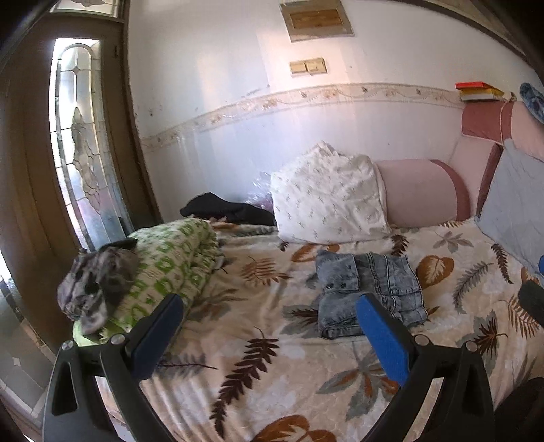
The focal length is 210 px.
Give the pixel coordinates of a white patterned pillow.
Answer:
(326, 200)

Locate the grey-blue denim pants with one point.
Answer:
(369, 289)

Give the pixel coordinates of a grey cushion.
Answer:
(517,203)

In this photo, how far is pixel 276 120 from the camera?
887mm

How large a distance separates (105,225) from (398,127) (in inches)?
59.58

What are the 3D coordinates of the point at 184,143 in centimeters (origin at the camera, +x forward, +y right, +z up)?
(103.9, -47.7, 51.3)

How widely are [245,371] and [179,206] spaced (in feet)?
3.73

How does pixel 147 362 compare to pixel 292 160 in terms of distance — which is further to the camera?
pixel 292 160

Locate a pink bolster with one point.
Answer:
(418,193)

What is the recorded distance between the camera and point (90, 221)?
2.401ft

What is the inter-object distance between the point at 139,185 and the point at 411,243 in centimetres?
135.0

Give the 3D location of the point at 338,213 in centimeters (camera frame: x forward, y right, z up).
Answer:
(61.6, 21.6, 6.2)

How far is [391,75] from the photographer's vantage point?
2.098 feet

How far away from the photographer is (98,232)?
0.78 metres

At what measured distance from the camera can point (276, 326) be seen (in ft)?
1.26

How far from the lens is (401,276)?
353mm

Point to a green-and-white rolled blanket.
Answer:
(163,265)

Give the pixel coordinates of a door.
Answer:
[68,152]

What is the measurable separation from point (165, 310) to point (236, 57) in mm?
1160

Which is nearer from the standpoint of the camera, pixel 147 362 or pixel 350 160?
pixel 147 362

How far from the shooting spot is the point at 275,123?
0.90 meters

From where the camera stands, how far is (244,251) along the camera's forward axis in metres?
0.69

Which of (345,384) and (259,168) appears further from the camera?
(259,168)
